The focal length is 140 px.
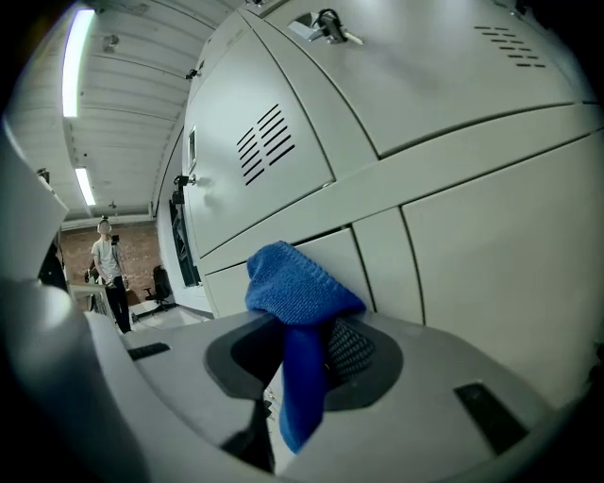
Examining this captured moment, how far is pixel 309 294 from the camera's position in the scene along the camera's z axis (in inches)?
3.16

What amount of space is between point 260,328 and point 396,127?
140 mm

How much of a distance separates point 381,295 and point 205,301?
75.82 inches

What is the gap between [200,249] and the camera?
22.3 cm

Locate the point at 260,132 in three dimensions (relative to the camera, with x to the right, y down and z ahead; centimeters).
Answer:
(-4.4, -10.7, 12.2)

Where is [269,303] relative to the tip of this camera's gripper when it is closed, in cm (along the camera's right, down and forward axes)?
(-1.4, -1.2, -2.3)

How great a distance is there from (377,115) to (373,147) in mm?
25

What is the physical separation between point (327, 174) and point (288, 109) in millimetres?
77

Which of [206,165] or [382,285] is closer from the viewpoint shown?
[382,285]

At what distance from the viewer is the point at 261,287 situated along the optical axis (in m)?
0.096

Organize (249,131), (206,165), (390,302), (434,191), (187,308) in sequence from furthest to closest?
(187,308), (206,165), (249,131), (390,302), (434,191)

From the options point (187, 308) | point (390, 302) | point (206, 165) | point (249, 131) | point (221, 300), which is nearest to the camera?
point (390, 302)

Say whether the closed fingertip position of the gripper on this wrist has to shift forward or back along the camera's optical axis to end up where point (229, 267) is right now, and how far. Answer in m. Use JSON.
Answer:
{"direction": "forward", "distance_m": 0.070}

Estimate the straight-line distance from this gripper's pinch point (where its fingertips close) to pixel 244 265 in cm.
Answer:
8.1

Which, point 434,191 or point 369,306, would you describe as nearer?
point 434,191

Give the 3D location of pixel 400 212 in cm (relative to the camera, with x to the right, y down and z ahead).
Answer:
(5.8, -1.5, 7.5)

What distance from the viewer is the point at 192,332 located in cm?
5.3

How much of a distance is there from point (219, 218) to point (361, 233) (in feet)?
0.574

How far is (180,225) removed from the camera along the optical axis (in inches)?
104.50

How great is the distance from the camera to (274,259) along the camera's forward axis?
10.4 cm

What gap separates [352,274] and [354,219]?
1.51 inches

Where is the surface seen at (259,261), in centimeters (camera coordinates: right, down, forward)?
(-3.6, 1.9, 11.1)

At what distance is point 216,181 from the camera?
171 millimetres

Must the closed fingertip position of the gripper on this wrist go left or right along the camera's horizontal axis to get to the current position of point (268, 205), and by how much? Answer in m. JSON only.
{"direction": "left", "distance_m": 0.025}

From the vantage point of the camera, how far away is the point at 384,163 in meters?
0.075

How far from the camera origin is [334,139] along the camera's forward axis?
8.8 cm
